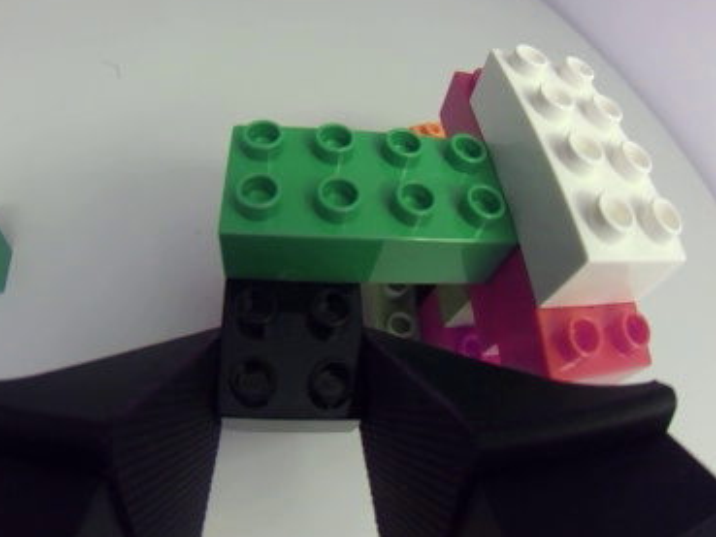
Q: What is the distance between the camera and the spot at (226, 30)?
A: 24.2 cm.
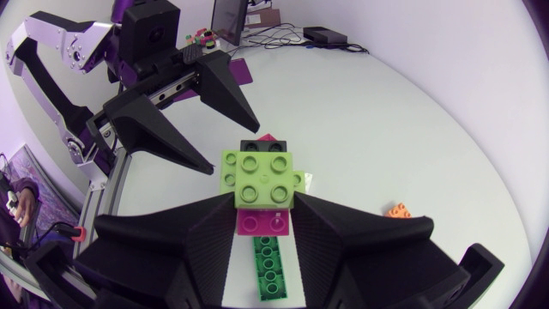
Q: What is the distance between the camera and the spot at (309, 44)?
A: 79.5 cm.
